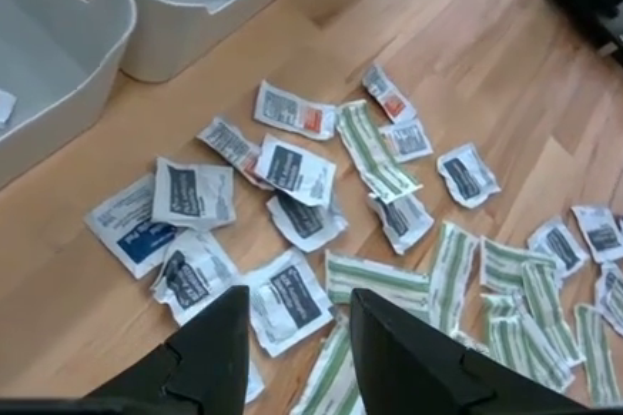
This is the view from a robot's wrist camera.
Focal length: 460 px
To sit at the horizontal centre of the frame, the narrow pale green-white strip sachet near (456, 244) should move left.
Best lateral move for the gripper to line up with the green-and-white bandage strip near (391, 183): right.
